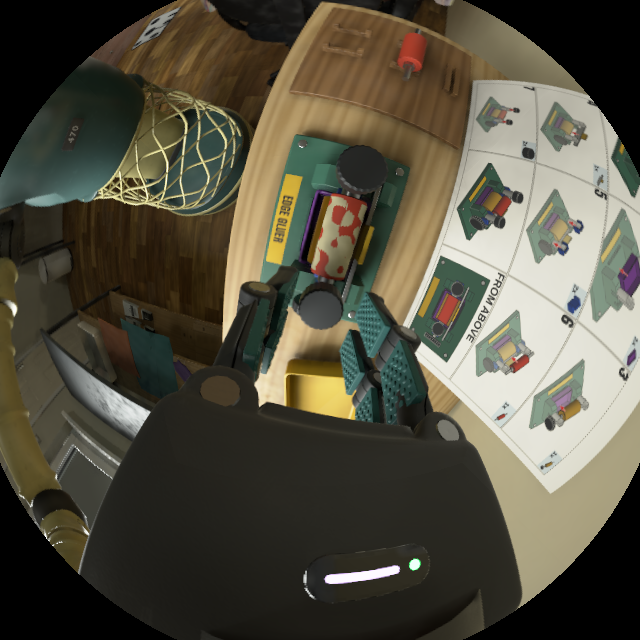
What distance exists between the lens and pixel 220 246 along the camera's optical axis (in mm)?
987

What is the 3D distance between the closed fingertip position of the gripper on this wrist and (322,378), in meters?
0.206

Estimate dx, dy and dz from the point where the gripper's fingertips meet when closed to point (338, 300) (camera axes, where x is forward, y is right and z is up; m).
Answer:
(0.014, 0.012, 0.017)

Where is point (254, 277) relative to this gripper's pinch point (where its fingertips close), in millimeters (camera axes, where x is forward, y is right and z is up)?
(119, -81, 56)

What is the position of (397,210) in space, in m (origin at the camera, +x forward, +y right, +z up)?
(0.197, 0.084, 0.118)

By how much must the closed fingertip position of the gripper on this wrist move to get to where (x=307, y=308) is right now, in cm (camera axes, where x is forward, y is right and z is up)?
(1.7, -0.9, 1.2)

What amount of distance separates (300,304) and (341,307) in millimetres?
28

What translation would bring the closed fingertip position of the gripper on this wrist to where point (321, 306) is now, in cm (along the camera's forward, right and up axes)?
(1.7, 0.0, 1.3)

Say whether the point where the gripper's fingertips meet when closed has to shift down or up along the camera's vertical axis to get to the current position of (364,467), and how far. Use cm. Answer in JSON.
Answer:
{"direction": "down", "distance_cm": 2.2}

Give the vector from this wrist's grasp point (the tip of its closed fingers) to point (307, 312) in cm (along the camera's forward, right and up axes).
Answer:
(1.9, -1.0, 0.9)

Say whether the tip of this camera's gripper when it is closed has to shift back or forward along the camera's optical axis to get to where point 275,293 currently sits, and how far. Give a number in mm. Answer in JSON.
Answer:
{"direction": "back", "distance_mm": 44}

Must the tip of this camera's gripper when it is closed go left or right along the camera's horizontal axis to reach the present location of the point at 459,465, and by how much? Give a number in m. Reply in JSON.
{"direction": "right", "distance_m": 0.030}

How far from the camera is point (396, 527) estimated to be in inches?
0.77

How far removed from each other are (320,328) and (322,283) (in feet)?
0.107

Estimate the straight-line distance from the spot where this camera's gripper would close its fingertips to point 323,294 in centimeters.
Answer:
2.4

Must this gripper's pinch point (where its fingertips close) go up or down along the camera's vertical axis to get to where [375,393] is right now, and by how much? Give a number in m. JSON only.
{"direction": "down", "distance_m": 0.032}

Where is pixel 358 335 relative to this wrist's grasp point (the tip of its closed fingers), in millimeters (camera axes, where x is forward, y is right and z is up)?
(12, 25, -7)

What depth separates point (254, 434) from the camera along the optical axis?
0.030 meters

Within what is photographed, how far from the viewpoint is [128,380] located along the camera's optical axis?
897 millimetres
